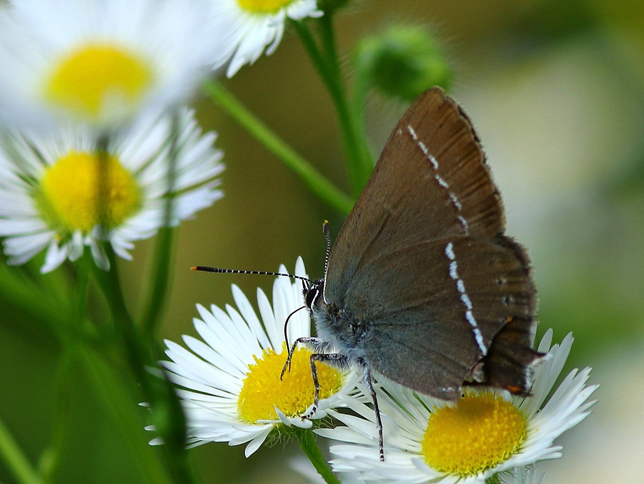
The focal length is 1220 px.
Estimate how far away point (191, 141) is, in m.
0.074
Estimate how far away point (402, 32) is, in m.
0.091
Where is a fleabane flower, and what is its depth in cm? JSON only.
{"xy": [250, 370], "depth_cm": 7.5}
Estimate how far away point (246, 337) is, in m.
0.076
